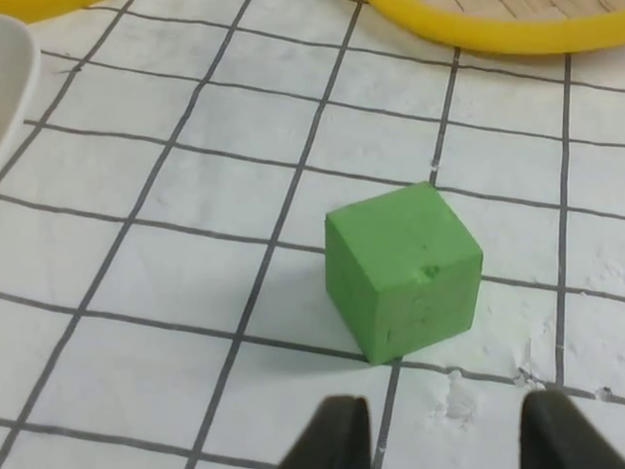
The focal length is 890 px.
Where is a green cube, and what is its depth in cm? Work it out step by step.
Location: (402, 271)
Endpoints: (375, 197), (433, 343)
Apparent span = sqrt((433 - 375)^2 + (343 - 197)^2) = 157 px
Real span ≈ 4.7 cm
Depth = focal length * real span / apparent span = 890 * 4.7 / 157 = 26.6 cm
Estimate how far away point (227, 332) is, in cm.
27.1
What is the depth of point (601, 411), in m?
0.260
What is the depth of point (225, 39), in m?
0.379
